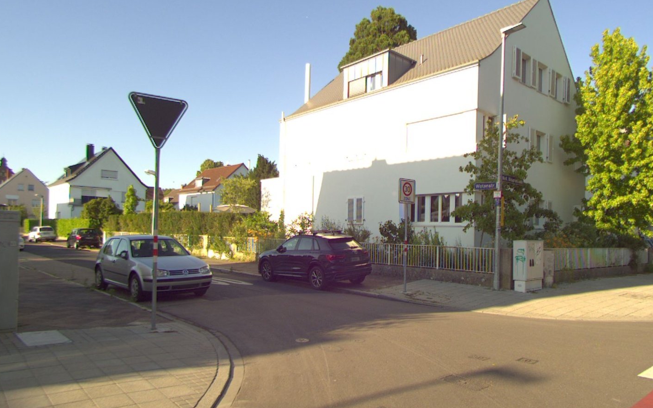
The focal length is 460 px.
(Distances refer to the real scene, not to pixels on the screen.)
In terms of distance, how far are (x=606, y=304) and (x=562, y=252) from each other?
185 inches

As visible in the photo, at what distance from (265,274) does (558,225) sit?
11740 millimetres

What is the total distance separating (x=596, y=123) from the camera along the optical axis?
21.1 meters

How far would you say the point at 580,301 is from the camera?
11.2m

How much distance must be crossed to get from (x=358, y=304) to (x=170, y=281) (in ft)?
13.6

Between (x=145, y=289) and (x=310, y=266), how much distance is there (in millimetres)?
5254

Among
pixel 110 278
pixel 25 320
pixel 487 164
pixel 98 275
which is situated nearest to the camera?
pixel 25 320

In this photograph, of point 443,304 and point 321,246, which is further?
point 321,246

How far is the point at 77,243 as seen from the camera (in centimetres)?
3270

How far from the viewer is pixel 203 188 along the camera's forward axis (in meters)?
74.0

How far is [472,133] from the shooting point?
55.9 ft

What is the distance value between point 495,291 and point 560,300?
5.25 ft

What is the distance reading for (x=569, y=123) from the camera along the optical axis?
72.8 ft

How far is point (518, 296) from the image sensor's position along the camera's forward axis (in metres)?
11.6

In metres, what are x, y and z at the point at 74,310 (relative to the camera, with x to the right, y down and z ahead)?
(-4.72, 1.91, 8.40)

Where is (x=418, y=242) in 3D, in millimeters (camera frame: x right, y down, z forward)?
(3100, 1241, 15380)

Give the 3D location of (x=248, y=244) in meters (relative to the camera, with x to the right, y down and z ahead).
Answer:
(-3.90, 1.95, 22.68)

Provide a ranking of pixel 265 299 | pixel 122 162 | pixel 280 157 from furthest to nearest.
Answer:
pixel 122 162 > pixel 280 157 > pixel 265 299

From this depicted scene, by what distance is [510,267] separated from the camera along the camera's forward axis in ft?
42.4

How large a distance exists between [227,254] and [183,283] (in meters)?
13.7

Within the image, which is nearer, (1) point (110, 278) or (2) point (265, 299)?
(2) point (265, 299)

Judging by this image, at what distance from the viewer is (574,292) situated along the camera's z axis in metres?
12.5

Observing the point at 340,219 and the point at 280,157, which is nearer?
the point at 340,219
